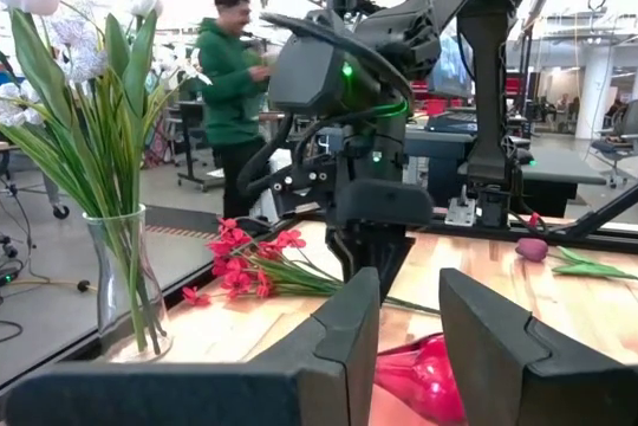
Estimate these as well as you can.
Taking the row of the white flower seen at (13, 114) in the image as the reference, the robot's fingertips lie below it.
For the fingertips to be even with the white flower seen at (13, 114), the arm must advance 15.5cm.
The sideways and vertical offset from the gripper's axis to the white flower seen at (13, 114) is 24.5cm to the left and 3.4cm up.
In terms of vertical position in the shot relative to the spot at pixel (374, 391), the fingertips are further up.
